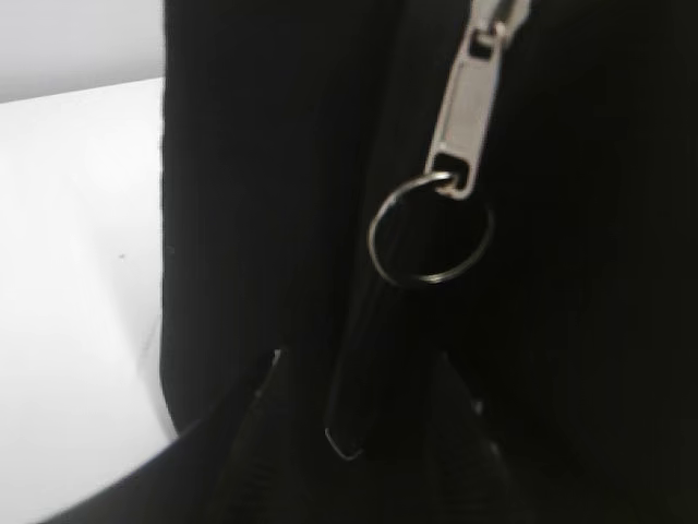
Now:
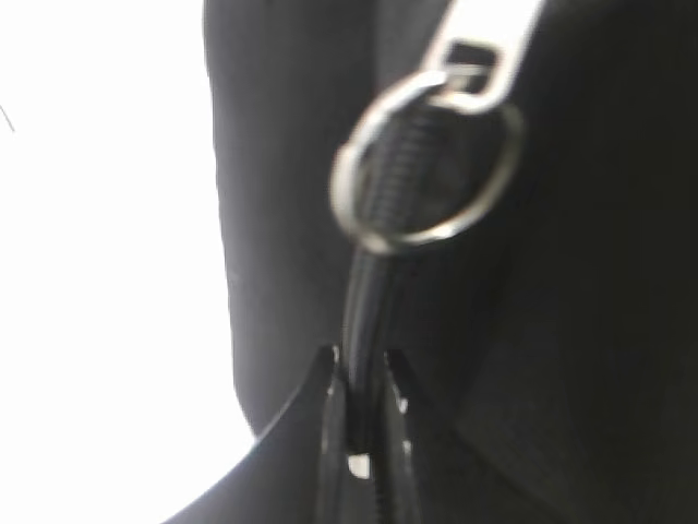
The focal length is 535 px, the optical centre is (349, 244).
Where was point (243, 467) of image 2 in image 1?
on the gripper
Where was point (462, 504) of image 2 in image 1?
on the gripper
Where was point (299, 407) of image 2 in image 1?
on the gripper
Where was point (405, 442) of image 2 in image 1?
on the gripper
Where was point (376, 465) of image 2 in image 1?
on the gripper
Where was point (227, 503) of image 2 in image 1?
on the gripper
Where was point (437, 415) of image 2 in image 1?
on the gripper
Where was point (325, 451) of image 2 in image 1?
on the gripper
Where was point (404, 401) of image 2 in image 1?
on the gripper
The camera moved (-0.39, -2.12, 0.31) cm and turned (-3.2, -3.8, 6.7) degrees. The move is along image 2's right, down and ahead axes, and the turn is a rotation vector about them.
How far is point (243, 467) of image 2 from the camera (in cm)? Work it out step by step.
In image 1: it moves with the camera, so can't triangulate
Depth: about 7.4 cm
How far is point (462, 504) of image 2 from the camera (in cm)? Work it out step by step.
In image 1: it moves with the camera, so can't triangulate
Depth: about 6.5 cm
